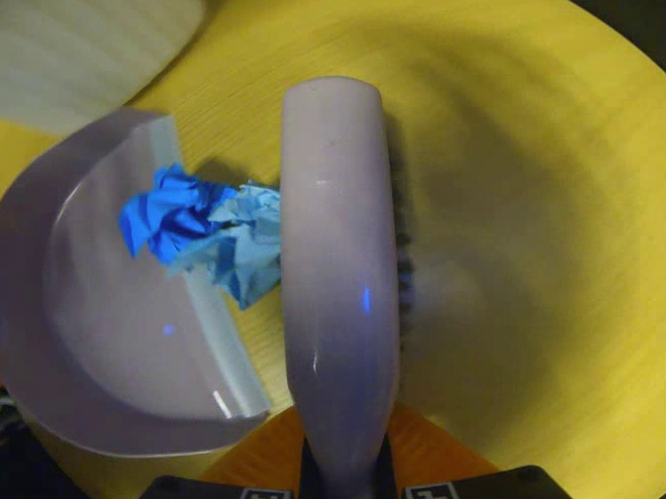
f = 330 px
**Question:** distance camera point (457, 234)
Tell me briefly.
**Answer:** Looks like 0.123 m.

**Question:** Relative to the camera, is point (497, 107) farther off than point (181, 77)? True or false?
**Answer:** False

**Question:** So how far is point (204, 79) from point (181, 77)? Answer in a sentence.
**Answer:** I get 0.021 m.

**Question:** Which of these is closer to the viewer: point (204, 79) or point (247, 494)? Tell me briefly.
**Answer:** Point (247, 494), by the look of it.

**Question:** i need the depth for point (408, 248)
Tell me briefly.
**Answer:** Estimated at 0.127 m.

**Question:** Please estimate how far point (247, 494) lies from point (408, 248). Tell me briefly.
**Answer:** 0.113 m

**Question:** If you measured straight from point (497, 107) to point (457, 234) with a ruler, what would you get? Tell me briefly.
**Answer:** 0.071 m or so.

